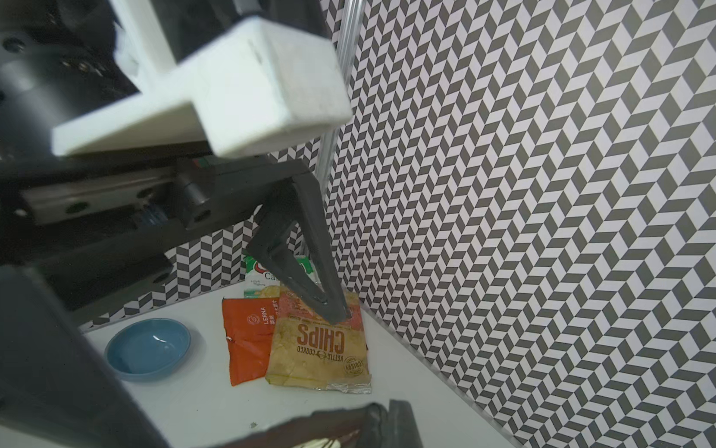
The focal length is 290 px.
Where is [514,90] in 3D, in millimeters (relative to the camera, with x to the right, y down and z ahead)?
(267, -208, 496)

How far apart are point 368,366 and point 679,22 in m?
0.716

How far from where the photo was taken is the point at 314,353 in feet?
1.931

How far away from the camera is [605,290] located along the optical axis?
440 millimetres

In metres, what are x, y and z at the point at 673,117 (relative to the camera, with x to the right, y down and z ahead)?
(0.416, -0.131, 0.374)

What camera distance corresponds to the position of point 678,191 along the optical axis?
0.376 m

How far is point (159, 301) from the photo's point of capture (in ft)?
2.091

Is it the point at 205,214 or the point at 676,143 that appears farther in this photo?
the point at 676,143

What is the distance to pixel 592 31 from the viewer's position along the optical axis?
422mm

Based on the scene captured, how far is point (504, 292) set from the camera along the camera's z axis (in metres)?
0.541

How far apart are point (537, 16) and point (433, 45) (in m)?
0.177

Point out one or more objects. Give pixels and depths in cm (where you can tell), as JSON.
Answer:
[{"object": "orange bag", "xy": [245, 339], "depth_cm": 58.4}, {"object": "green-white bag", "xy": [262, 275]}, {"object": "CHIPS bag", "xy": [320, 354], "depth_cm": 59.4}]

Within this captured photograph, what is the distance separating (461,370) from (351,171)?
51.2 centimetres

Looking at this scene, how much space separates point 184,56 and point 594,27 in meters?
0.565

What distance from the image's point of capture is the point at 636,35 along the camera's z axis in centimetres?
39.2

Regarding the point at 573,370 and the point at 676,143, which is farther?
the point at 573,370

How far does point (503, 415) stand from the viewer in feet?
1.843

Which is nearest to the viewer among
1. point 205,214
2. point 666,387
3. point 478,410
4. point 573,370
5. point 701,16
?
point 205,214
